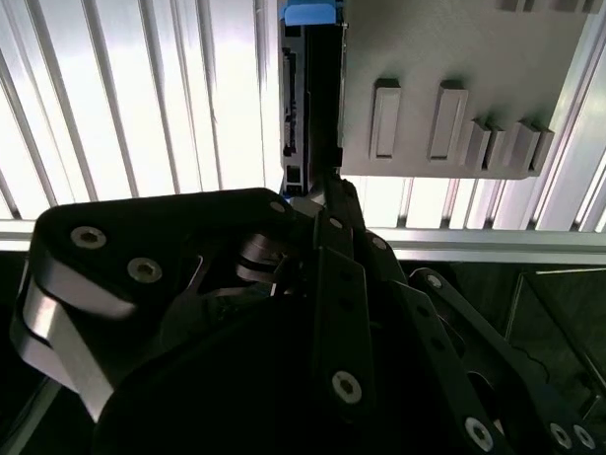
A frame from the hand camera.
> Could you estimate how far the holder at (455, 47) is from the camera?
about 26.7 cm
> camera distance: the point at (75, 280) less than the disk at (308, 99)? (yes/no)
yes
> i need the depth for the point at (161, 94)
about 30.0 cm
